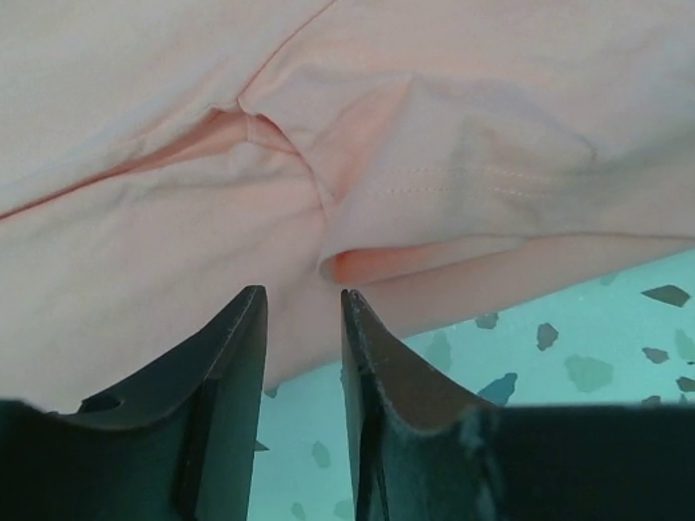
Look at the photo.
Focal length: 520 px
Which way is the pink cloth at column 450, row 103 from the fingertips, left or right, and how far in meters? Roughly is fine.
Centering the tool tip on the pink cloth calls for a sideways translation of 0.05 m to the right.
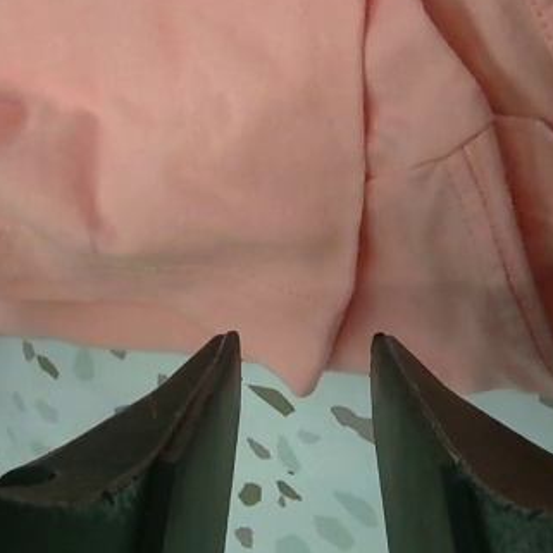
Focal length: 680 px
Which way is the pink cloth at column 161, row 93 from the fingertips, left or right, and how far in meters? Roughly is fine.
Centering the tool tip on the pink cloth calls for a sideways translation of 0.04 m to the left.
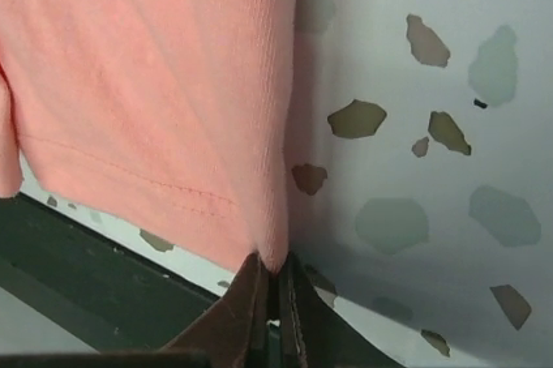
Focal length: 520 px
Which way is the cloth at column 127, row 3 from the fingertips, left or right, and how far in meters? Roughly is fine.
Centering the tool tip on the cloth at column 127, row 3 calls for a sideways translation of 0.03 m to the left.
